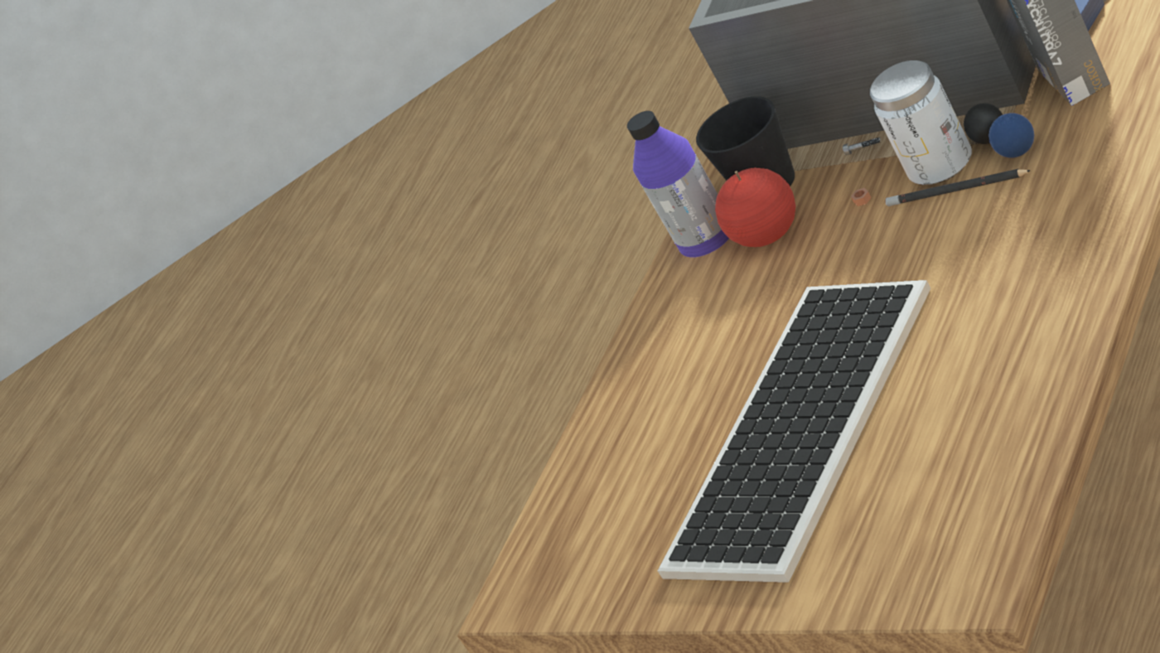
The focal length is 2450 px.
Compare the depth of point [944, 515] and the bolt @ [860, 145]; which is closer to the camera? Point [944, 515].
Guess how far point [340, 278] is from the lens. 4.58 m.
Which lies at the greater depth: point [515, 273] or point [819, 304]? Point [515, 273].
How far does the keyboard @ [795, 434] lie from the point of view of this shot? 2.16 m.
What is the Euclidean distance between the keyboard @ [795, 434] and point [258, 403]? 2.35 m.
